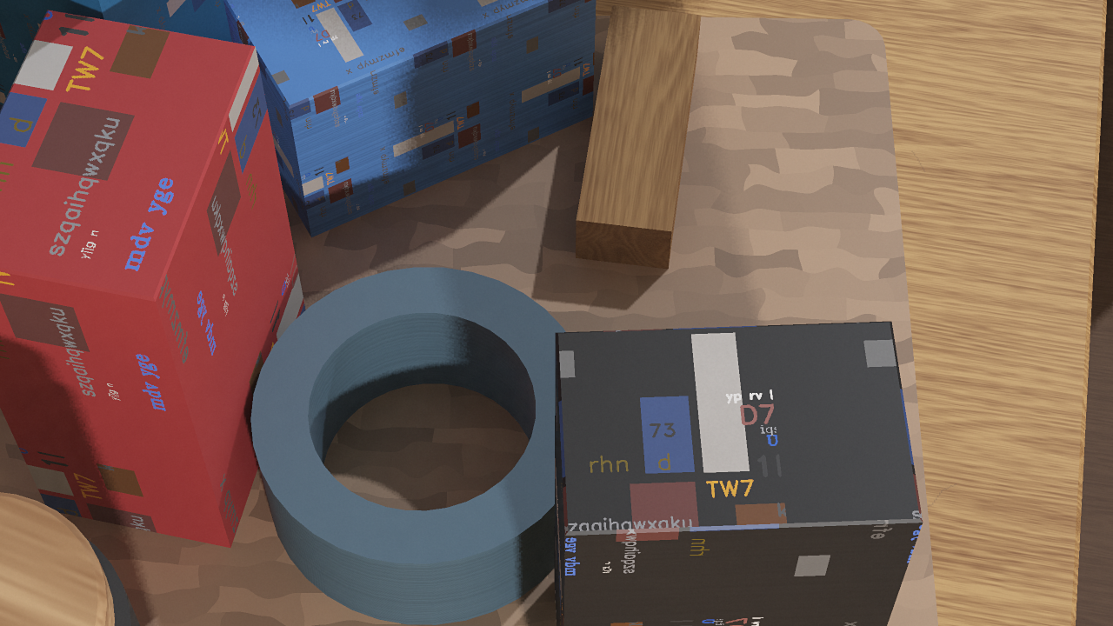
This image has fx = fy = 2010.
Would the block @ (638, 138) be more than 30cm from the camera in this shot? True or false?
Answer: True.
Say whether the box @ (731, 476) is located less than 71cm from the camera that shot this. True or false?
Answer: True.
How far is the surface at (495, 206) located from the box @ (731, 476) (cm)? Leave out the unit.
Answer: 26.8
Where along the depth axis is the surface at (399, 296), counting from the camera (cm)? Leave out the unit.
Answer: 69.6
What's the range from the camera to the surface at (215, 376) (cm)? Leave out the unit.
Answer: 63.7
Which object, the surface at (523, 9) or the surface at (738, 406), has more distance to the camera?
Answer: surface at (523, 9)
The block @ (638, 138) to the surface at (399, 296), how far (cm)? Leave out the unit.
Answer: 12.3
